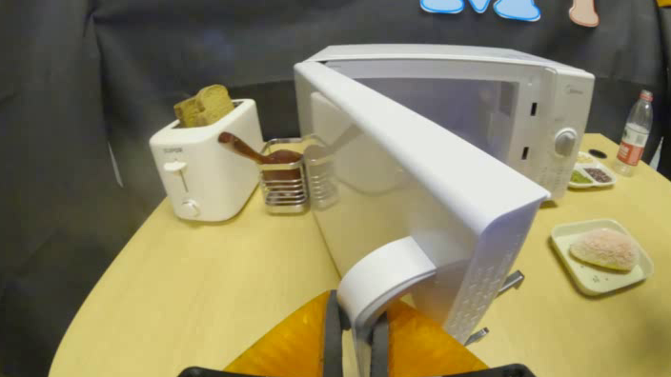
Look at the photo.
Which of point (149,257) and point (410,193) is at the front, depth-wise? Point (410,193).
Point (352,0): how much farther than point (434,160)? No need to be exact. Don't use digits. Twenty-one inches.
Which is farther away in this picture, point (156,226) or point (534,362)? Point (156,226).
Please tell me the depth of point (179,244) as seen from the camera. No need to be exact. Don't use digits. Seventeen inches.
